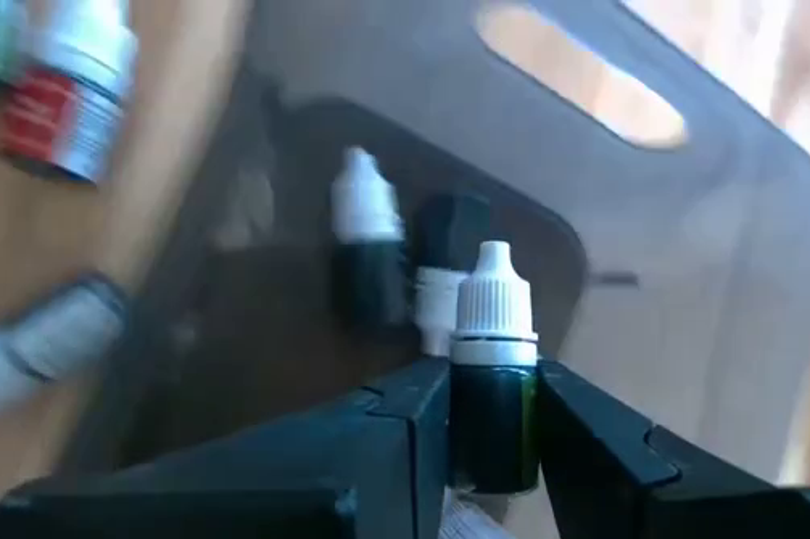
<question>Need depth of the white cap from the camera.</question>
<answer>0.098 m.</answer>
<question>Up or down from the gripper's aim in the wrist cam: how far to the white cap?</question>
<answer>0.019 m up.</answer>
